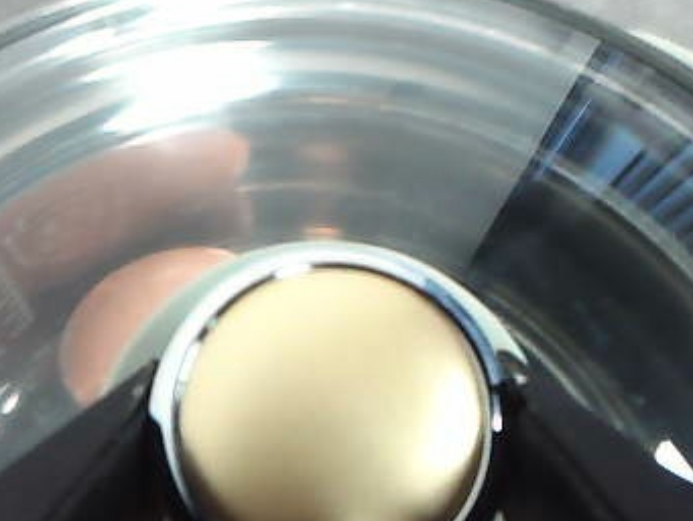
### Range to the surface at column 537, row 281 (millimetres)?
233mm

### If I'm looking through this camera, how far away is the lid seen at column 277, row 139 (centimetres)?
22.9cm

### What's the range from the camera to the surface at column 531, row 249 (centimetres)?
23.1cm

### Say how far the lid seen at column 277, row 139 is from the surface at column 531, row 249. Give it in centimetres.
6.9cm

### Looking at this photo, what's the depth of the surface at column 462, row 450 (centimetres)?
10.7cm

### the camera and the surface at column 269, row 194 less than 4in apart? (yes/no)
no

